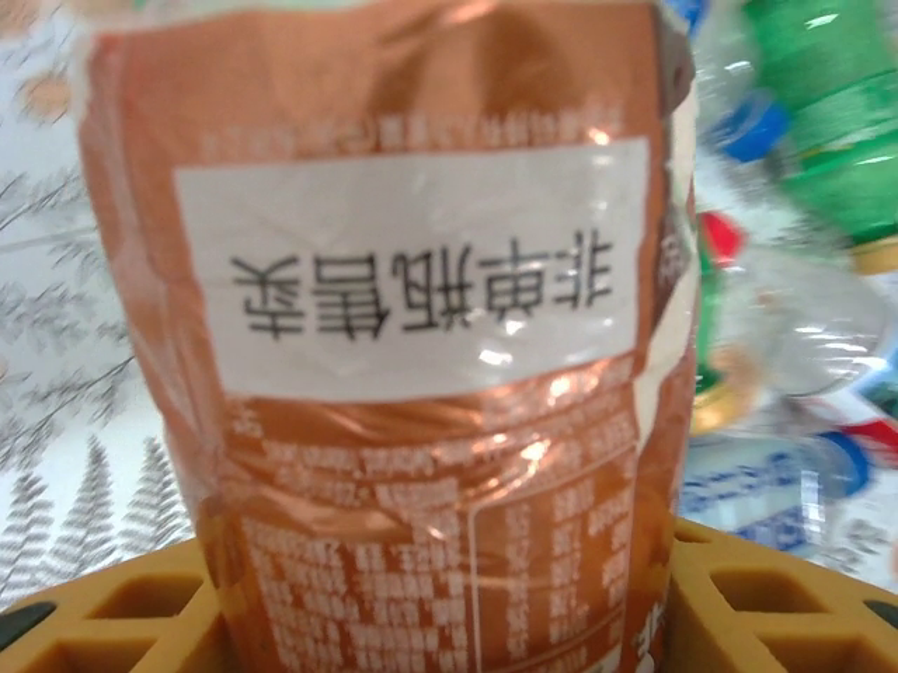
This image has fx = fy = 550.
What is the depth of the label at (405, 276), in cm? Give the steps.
Real size ≈ 4.3 cm
Endpoints: (201, 290), (636, 262)
Size in pixels = √((636 - 201)² + (290 - 262)²) = 436 px
Depth = focal length × real size / size in pixels = 550 × 4.3 / 436 = 5.4 cm
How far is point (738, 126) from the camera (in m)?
0.263
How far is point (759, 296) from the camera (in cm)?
29.1
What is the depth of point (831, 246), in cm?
31.4
